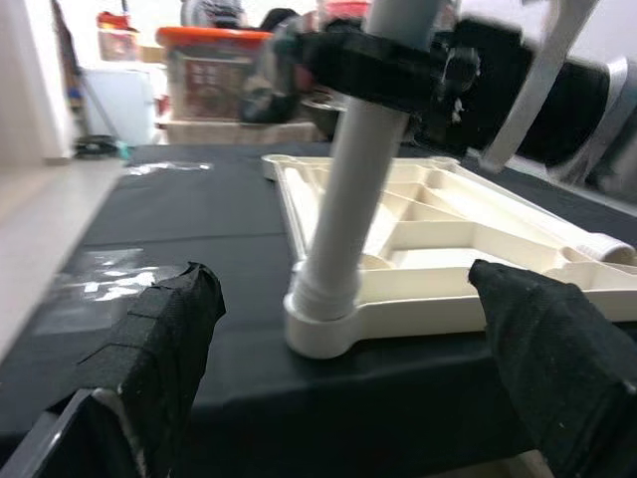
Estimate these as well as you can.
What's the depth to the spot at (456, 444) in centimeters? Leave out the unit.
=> 32.5
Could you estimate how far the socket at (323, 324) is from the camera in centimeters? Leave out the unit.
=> 29.1
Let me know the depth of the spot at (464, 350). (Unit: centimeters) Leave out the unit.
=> 33.6
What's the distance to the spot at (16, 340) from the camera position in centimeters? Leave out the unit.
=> 32.7
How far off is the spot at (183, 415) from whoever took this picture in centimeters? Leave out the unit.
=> 7.9
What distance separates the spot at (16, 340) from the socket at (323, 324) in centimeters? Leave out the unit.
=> 25.3
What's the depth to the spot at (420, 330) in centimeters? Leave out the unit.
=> 33.9
